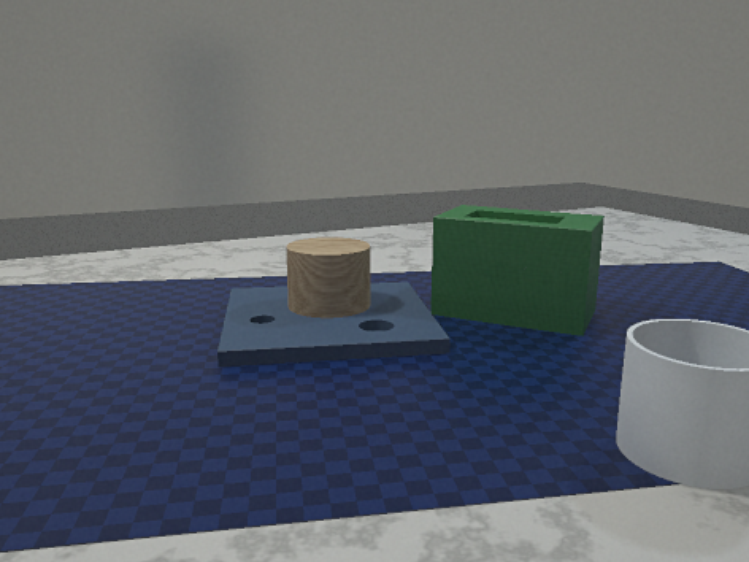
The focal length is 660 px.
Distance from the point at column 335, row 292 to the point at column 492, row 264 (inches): 3.6
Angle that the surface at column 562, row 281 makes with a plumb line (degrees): 0
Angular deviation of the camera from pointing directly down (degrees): 75
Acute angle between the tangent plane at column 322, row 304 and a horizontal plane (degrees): 90
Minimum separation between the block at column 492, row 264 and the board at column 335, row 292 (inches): 0.2
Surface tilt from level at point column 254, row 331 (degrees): 6
